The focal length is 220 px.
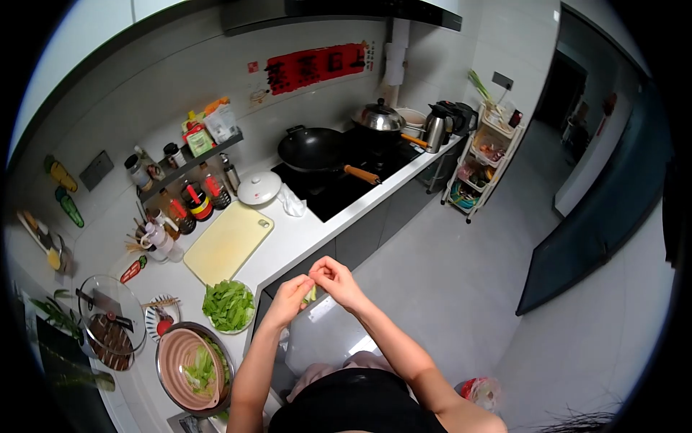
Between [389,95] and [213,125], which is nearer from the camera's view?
[213,125]

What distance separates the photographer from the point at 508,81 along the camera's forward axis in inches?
43.28

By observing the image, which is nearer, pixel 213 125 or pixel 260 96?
pixel 213 125

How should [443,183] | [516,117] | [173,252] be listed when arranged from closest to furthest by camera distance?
[173,252] < [516,117] < [443,183]

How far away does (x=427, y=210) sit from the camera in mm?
1888

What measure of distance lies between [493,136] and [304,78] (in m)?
1.484

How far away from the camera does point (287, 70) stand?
0.826m

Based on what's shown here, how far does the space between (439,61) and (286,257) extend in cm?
142.7

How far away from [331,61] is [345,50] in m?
0.107

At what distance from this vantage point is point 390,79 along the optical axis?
1192 millimetres

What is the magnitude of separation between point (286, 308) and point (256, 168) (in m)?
0.892

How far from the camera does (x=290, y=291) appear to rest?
1.315 feet

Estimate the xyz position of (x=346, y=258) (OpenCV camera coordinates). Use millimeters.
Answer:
(28, 267, 1283)

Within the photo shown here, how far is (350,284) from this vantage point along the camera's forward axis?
40.8 cm

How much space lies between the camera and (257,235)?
844mm

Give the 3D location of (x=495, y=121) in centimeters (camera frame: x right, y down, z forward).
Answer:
(111.0, -66.1, 121.7)

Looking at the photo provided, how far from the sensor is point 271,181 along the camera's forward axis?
923 mm

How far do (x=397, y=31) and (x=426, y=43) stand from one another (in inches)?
8.01

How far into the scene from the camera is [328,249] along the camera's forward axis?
1.003 metres

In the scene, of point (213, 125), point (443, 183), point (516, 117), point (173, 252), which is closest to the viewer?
point (213, 125)

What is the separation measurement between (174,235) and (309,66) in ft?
3.385

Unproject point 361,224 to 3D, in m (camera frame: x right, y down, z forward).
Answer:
(0.099, 0.057, 1.096)
